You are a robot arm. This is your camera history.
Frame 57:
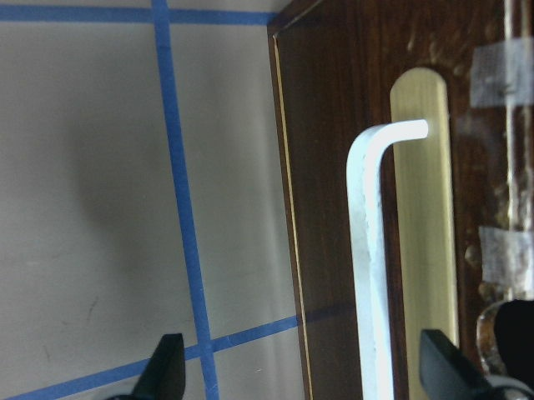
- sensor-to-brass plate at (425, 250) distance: 6.3 inches
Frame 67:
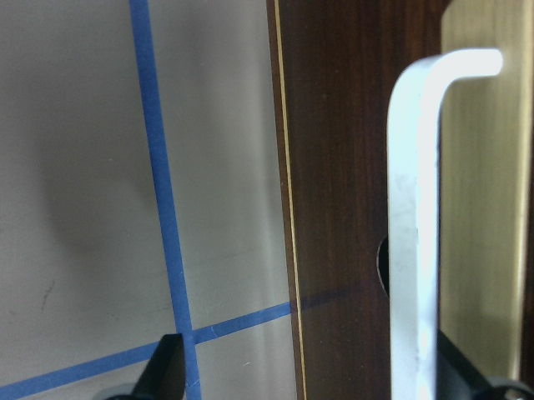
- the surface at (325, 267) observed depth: 9.1 inches
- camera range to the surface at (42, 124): 7.8 inches
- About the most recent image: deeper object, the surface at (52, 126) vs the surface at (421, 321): the surface at (52, 126)
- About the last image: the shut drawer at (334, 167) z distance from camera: 8.1 inches
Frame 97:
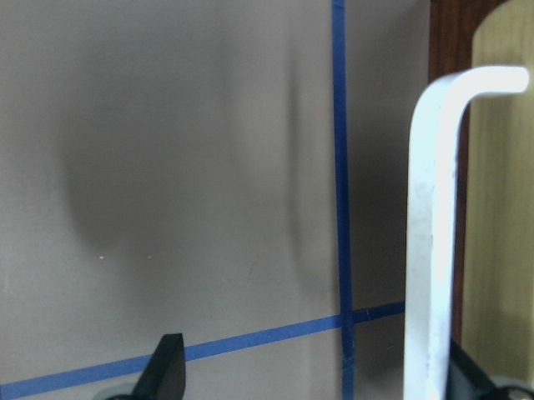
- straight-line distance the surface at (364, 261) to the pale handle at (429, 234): 6.3 inches
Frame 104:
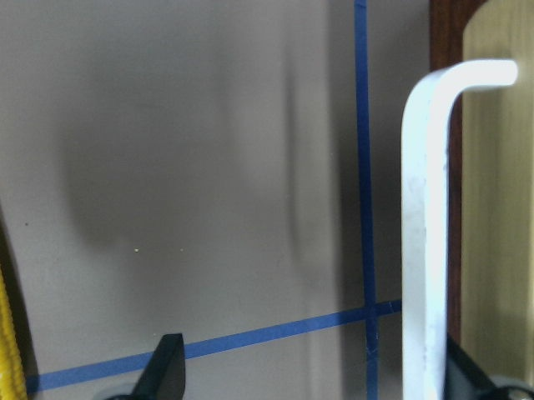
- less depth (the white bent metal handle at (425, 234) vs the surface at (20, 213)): the white bent metal handle at (425, 234)
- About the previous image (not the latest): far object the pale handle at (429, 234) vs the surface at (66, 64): the surface at (66, 64)
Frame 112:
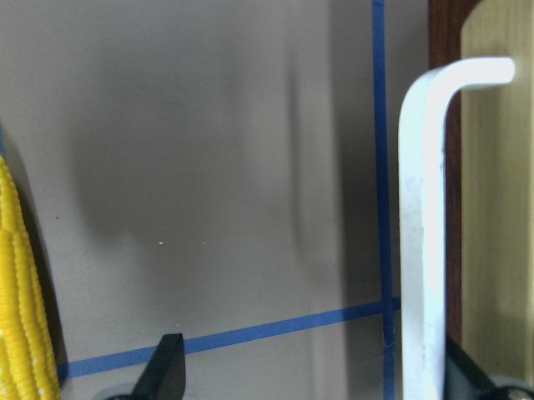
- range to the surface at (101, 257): 9.0 inches
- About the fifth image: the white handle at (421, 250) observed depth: 4.9 inches
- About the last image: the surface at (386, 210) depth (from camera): 11.3 inches
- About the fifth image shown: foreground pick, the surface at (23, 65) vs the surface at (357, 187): the surface at (23, 65)
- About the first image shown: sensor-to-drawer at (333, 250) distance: 9.8 inches
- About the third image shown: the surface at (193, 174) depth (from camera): 9.3 inches
